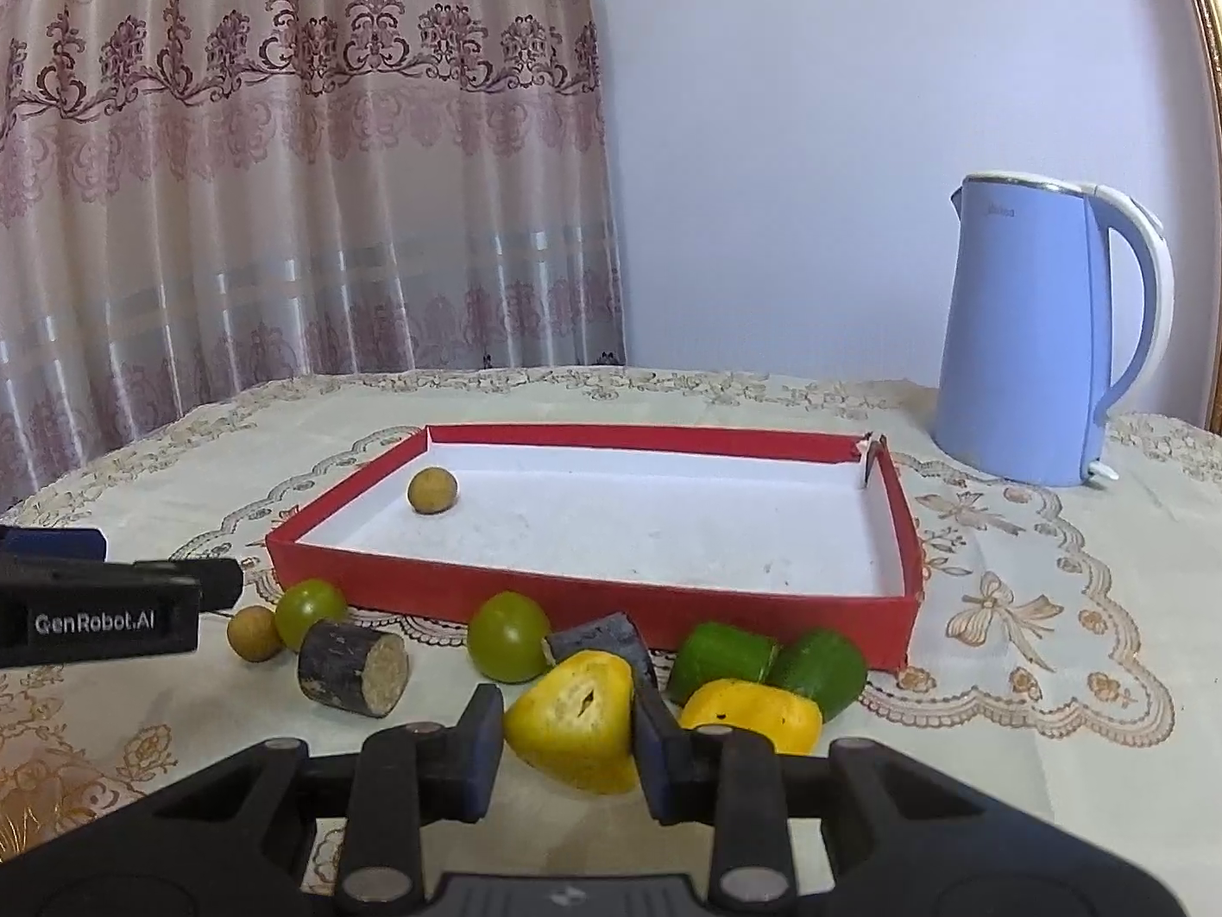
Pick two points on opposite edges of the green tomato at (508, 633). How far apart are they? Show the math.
True span ~ 3.6 cm
Endpoints: (506, 683), (510, 592)
Apparent span = sqrt((510 - 506)**2 + (683 - 592)**2) = 91 px
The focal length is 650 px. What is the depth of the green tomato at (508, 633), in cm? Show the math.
Distance from the camera = focal length * true span / apparent span = 650 * 3.6 / 91 = 25.7 cm
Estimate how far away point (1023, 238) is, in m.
0.33
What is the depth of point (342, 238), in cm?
104.2
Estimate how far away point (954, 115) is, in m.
0.80
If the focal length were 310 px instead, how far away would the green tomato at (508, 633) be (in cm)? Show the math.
Distance from the camera = focal length * true span / apparent span = 310 * 3.6 / 91 = 12.3 cm
